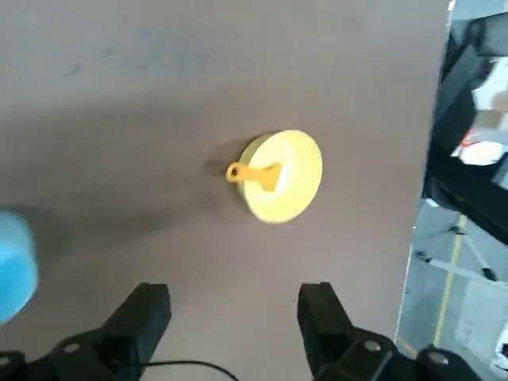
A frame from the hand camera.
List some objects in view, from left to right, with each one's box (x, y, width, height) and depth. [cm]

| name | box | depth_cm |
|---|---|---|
| blue cup | [0, 211, 38, 113] | 23.4 |
| yellow bowl | [238, 130, 84, 93] | 42.5 |
| black office chair | [423, 13, 85, 231] | 85.4 |

